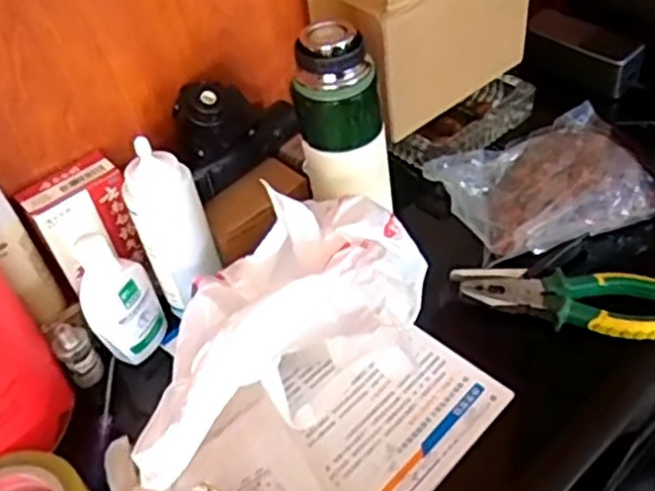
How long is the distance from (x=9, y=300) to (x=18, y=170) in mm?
103

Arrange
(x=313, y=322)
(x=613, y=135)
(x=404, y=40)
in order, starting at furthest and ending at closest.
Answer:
(x=613, y=135), (x=404, y=40), (x=313, y=322)

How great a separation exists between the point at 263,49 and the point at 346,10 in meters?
0.09

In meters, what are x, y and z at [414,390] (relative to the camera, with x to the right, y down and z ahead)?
(0.064, 0.106, 0.534)

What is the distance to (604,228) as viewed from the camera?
598 mm

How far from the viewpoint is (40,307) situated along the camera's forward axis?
58.3cm

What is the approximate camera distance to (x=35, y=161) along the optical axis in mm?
563

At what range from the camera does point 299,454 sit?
502 millimetres

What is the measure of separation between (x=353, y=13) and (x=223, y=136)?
0.15 meters

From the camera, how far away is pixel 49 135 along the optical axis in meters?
0.56

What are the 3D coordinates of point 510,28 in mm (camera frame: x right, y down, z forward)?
(181, -215, 690)

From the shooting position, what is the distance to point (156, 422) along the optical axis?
0.47 m

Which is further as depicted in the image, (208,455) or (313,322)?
(208,455)

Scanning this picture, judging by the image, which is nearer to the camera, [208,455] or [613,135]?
[208,455]

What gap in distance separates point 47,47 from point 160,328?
0.751ft

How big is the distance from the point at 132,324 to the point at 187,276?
5.4 centimetres

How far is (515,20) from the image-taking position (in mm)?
689

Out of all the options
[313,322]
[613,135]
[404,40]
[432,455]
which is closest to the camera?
[313,322]

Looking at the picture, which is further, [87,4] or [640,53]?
[640,53]

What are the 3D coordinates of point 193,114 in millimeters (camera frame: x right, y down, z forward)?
(-104, -103, 566)

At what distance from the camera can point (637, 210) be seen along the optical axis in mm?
600

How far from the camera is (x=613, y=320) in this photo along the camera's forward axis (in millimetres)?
533

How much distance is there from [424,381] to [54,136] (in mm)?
336
